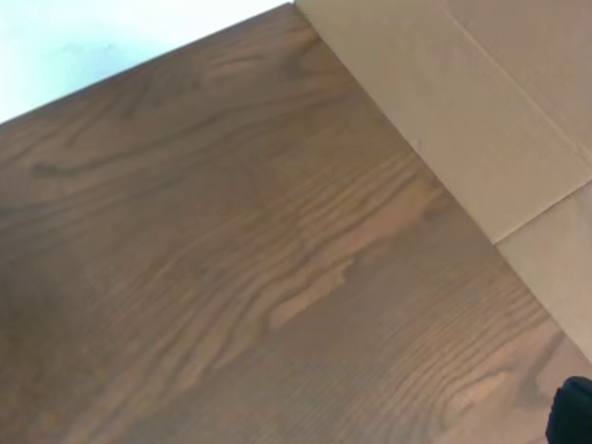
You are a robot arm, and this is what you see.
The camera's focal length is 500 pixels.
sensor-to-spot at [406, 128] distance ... 62.1 cm.
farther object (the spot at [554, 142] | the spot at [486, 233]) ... The spot at [486, 233].
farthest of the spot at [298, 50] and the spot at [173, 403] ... The spot at [298, 50].
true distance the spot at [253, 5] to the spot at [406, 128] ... 25.0 cm.
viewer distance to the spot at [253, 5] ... 64.4 cm.
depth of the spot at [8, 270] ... 48.2 cm.
